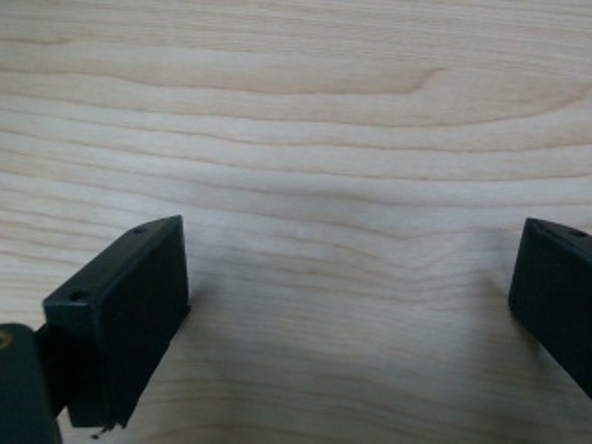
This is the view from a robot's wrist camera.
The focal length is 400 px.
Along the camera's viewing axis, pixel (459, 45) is 14.2 centimeters out.
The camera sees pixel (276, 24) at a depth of 15.1 centimeters.
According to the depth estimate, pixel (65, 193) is 11.9 centimeters from the camera.
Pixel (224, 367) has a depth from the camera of 9.6 centimeters.
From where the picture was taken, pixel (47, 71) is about 14.3 centimeters away.
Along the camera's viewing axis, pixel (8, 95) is 13.8 centimeters out.
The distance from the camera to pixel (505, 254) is 10.6 centimeters.
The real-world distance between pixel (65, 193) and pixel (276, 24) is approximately 9.4 centimeters.
